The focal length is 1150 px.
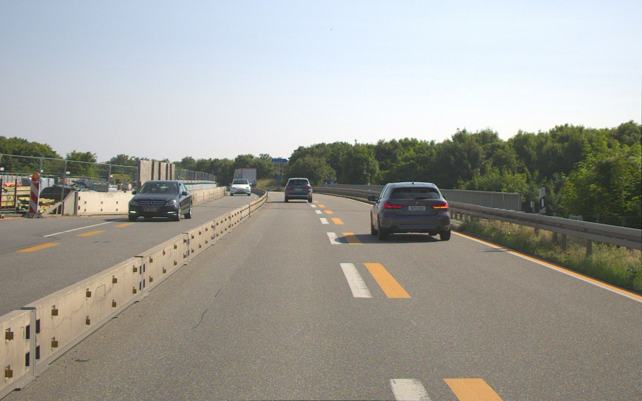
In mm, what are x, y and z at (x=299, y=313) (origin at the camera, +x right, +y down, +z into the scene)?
(-228, 1341, 13214)

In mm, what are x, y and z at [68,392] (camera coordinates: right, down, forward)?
(-1797, 1395, 8214)

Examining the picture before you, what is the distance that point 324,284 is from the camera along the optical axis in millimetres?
16701

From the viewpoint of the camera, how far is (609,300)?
1471cm

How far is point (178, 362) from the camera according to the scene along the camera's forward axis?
959cm

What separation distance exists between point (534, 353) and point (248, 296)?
556cm

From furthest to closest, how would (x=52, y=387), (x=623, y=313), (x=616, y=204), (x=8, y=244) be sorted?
(x=616, y=204), (x=8, y=244), (x=623, y=313), (x=52, y=387)

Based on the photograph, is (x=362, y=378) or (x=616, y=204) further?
(x=616, y=204)

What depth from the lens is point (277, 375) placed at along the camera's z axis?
904 centimetres

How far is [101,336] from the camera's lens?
11.1 m

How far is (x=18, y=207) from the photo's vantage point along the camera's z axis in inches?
1472

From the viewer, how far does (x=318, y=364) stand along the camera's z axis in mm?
9628

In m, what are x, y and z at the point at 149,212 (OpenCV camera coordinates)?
(-5.93, 0.54, 40.17)

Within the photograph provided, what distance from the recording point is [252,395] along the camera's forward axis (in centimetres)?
816

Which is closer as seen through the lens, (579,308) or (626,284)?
(579,308)

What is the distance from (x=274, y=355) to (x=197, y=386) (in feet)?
5.29

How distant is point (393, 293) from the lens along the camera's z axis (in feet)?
51.0

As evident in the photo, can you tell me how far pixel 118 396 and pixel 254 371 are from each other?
1399 mm

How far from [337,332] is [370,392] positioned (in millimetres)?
3290

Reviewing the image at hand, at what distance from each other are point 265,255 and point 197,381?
13876 mm

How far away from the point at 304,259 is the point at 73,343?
1198cm

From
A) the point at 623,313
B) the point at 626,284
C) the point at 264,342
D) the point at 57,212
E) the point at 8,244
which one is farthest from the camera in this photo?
the point at 57,212

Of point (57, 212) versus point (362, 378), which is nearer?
point (362, 378)
